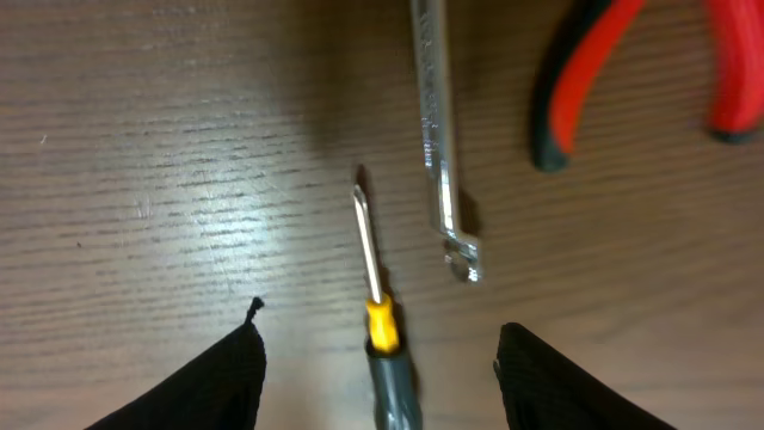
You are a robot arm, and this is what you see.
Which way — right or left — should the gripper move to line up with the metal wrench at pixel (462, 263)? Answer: Right
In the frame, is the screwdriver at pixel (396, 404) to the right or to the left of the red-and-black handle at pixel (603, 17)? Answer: Left
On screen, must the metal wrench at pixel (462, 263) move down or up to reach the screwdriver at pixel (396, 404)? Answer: Down
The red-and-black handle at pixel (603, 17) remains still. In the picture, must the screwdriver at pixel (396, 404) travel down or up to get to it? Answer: Up
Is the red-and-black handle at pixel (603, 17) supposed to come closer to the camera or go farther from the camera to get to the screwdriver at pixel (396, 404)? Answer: Farther
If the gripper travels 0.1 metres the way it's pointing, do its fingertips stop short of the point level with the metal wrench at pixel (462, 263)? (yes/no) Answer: No
